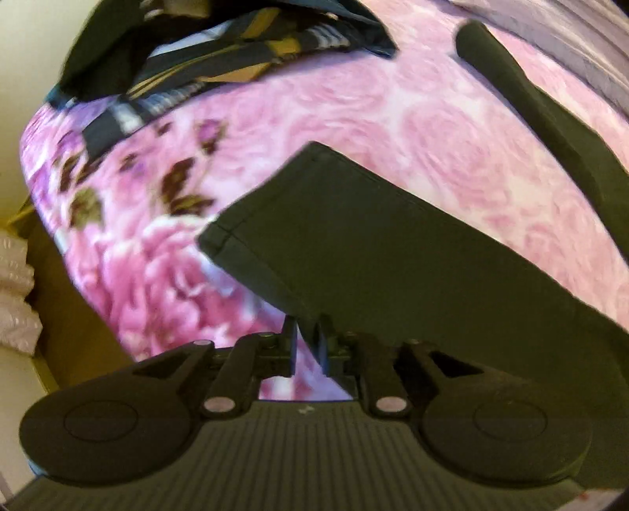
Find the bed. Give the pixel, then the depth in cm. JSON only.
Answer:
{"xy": [393, 118], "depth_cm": 26.2}

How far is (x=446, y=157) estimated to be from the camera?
23.9cm

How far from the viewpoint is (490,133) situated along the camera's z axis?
0.250 metres

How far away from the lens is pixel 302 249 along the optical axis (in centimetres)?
18.8

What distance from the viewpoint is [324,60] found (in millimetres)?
310

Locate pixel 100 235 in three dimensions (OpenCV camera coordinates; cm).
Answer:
(-18.9, -1.1, 21.5)

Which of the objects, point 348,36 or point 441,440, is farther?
point 348,36

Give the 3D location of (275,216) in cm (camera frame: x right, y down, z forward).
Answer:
(-2.2, -2.2, 19.8)

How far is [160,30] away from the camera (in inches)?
8.11

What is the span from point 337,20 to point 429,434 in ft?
1.305

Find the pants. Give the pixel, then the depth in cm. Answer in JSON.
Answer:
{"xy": [393, 243], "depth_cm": 19.1}

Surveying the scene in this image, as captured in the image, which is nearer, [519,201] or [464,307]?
[464,307]

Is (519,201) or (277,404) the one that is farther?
(519,201)

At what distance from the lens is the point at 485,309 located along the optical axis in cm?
16.9

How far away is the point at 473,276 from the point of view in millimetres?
179

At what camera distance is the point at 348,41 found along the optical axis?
29.5 centimetres

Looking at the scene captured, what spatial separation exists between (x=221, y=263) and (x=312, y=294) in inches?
2.57

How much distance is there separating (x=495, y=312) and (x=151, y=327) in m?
0.249

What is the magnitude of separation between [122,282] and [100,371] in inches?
33.26
